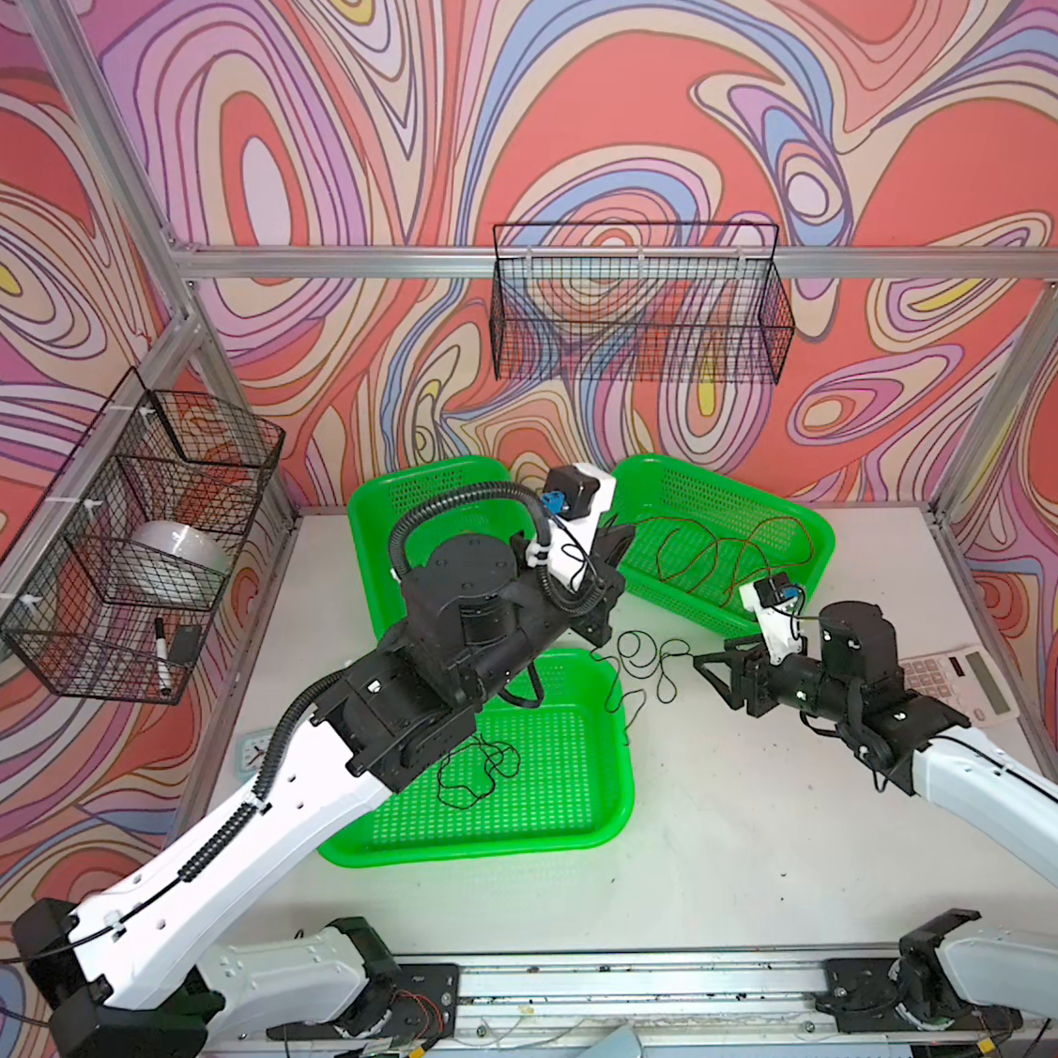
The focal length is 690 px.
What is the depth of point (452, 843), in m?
0.86
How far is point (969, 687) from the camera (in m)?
0.98
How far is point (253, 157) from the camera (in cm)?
83.8
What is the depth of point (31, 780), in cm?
69.2
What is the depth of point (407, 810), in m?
0.88
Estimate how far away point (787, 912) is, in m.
0.82
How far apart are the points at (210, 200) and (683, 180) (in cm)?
60.3
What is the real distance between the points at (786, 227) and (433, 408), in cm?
59.1
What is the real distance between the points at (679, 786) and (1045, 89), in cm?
94.8
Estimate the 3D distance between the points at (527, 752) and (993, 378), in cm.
93.2
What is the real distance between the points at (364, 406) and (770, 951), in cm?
96.6
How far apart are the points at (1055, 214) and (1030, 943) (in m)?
0.89
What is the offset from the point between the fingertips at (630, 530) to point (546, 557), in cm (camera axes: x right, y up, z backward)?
-6.7, -2.6, 10.8
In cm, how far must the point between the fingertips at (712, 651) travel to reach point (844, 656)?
20.1
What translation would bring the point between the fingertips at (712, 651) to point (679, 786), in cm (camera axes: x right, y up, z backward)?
-2.9, -18.5, -7.7
